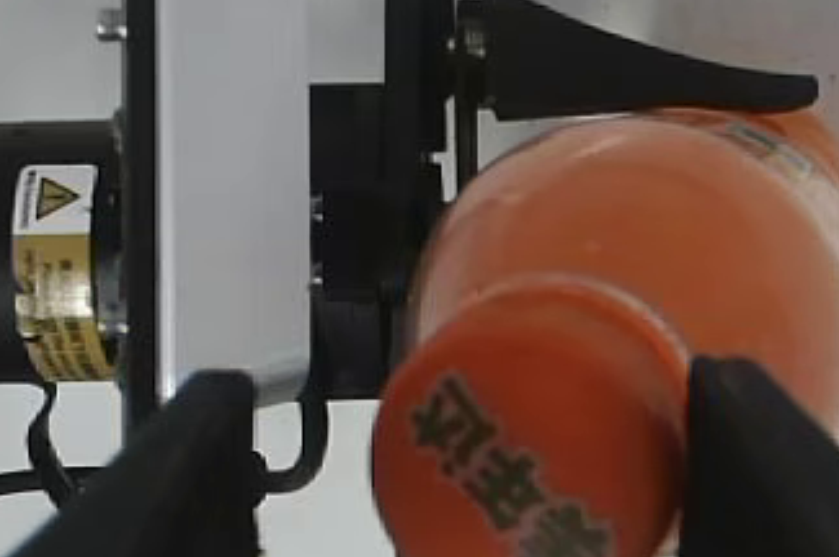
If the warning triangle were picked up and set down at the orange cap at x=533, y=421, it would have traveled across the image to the right.
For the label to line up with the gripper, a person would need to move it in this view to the right.
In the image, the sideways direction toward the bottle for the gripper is right.
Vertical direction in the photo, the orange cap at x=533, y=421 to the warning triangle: up.
